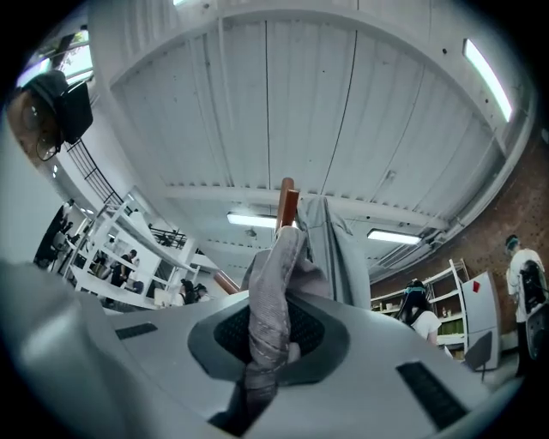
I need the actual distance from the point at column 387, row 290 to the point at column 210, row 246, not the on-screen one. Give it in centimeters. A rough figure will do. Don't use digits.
five hundred forty-seven centimetres
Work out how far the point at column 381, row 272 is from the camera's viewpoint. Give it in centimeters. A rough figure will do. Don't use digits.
three hundred twenty-six centimetres
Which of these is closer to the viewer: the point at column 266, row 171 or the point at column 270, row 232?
the point at column 266, row 171
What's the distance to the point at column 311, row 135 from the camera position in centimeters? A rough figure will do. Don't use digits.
one hundred twelve centimetres
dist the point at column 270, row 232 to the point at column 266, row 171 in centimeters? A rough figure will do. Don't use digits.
one hundred thirty-two centimetres
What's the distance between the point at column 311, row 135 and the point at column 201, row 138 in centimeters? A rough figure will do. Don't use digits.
one hundred twenty-three centimetres
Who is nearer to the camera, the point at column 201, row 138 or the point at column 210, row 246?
the point at column 201, row 138
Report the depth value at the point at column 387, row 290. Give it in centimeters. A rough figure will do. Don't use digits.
two hundred ninety-six centimetres
